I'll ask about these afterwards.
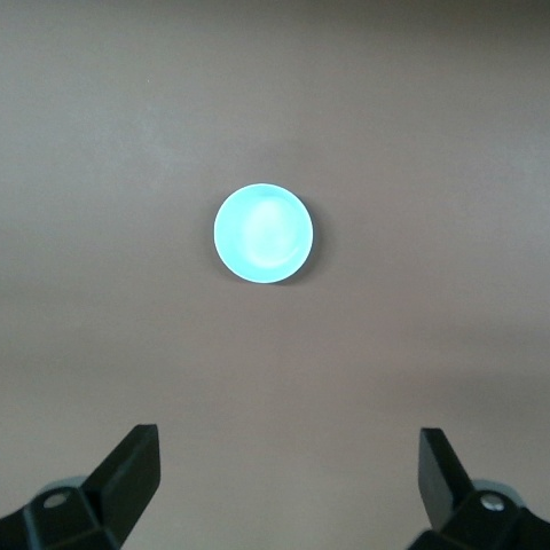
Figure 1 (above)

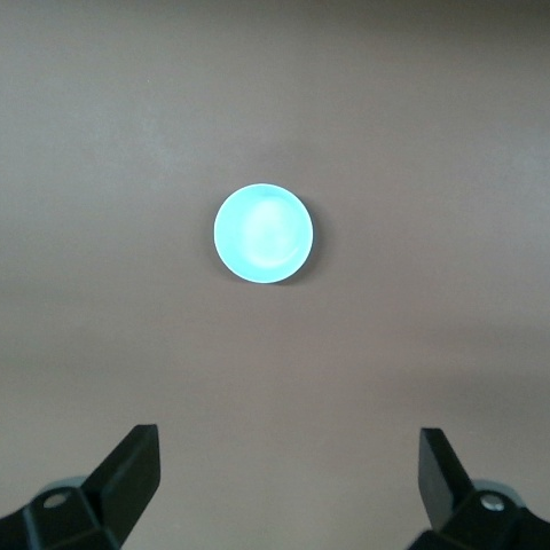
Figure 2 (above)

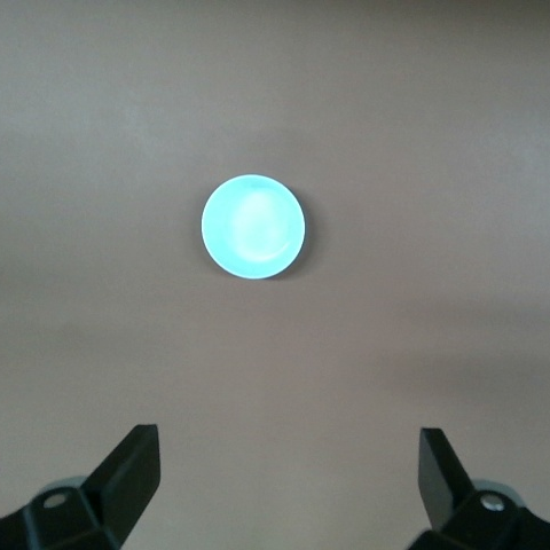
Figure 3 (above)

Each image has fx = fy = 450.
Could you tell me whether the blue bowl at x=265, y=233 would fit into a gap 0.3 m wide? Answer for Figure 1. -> yes
